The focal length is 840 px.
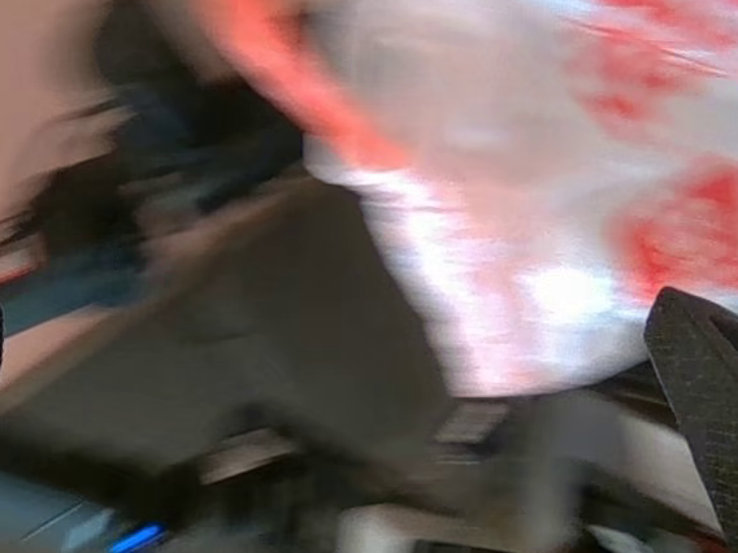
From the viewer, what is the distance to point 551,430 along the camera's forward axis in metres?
0.713

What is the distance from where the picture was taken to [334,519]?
71.6 cm

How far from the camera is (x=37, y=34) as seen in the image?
0.802 metres

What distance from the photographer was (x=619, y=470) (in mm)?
668

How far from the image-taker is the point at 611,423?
656 mm

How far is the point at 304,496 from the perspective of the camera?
746mm

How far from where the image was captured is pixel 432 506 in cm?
71.0

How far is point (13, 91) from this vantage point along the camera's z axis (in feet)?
2.612

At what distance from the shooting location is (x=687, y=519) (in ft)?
2.072
